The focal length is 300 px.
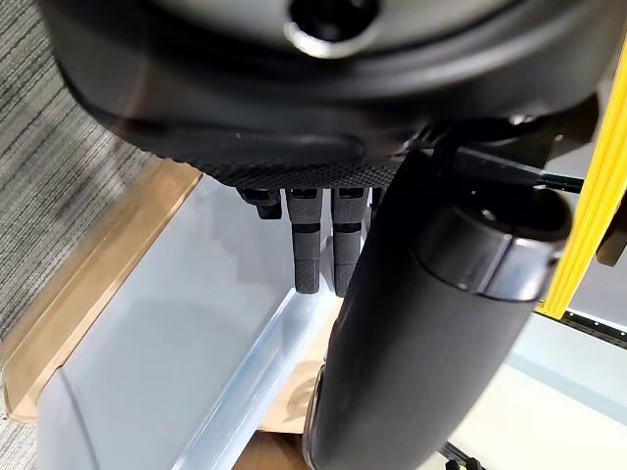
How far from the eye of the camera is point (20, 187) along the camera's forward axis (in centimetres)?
40.2

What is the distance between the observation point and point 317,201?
145 mm

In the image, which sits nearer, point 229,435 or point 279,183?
point 279,183

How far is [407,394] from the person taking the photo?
63mm

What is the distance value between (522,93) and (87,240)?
0.589 meters

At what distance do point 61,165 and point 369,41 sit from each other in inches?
21.88

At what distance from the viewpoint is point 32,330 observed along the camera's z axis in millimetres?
422

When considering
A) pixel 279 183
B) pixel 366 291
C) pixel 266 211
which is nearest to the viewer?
pixel 366 291

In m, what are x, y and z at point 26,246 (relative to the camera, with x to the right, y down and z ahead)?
(-0.445, -0.001, 0.429)

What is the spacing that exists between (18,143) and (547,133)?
575mm

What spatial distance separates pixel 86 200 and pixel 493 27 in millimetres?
580

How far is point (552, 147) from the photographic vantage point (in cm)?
5.5

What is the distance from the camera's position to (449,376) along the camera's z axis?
0.195ft

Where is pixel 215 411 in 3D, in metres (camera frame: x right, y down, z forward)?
(-0.076, 0.111, 0.199)

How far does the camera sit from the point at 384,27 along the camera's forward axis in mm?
40

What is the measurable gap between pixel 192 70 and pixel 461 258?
0.170ft

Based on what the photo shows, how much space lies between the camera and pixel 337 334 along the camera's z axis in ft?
0.243

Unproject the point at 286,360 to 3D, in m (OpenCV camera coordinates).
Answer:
(-0.028, 0.075, 0.194)

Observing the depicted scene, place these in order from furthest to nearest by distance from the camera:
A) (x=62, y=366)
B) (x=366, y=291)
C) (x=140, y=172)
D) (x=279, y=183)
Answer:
(x=140, y=172)
(x=62, y=366)
(x=279, y=183)
(x=366, y=291)

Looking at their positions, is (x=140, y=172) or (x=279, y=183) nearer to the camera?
(x=279, y=183)

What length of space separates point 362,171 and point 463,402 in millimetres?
61

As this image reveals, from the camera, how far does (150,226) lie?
1.325 ft
